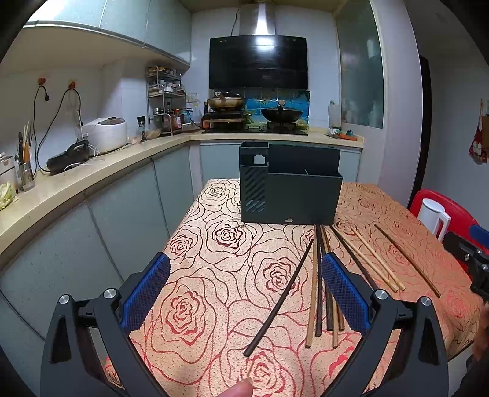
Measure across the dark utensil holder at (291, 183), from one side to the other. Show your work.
True span ~ 16.8 cm
Opposite edges: (288, 223), (292, 144)
Apparent span = sqrt((292 - 288)**2 + (223 - 144)**2) = 79 px
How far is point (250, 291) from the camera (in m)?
0.246
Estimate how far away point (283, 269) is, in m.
0.282
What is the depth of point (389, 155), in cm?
80.9
